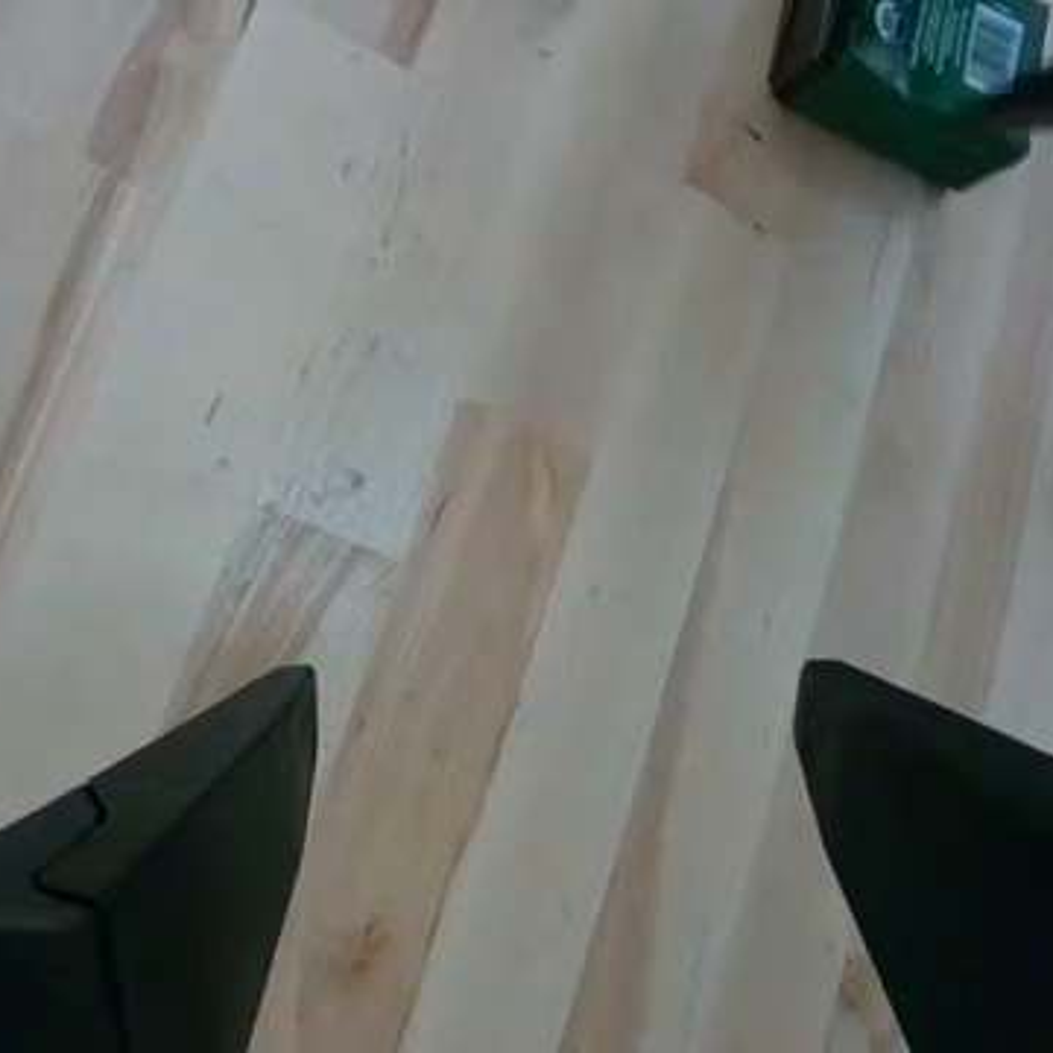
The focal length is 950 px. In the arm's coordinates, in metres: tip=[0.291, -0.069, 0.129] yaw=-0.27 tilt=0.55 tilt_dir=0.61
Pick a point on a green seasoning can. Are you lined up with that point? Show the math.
Green seasoning can: pixel (887, 74)
Where the gripper would land: (314, 645)
Offset right in the image ≈ 0.167 m
Offset up in the image ≈ 0.170 m
Image right, in the arm's axes = (cos(yaw), sin(yaw)) = (cos(-0.27), sin(-0.27)) = (0.964, -0.267)
Image up, in the arm's axes = (-sin(yaw), cos(yaw)) = (0.267, 0.964)
Move = offset right × image right + offset up × image up = 0.167 × (0.964, -0.267) + 0.170 × (0.267, 0.964) = (0.206, 0.119) m
Target = tip + move = (0.291, -0.069) + (0.206, 0.119) = (0.497, 0.050) m
Length of the move = √(0.206² + 0.119²) = 0.238 m
Lined up (within 0.02 m)? 0.238 ≥ 0.02, so no
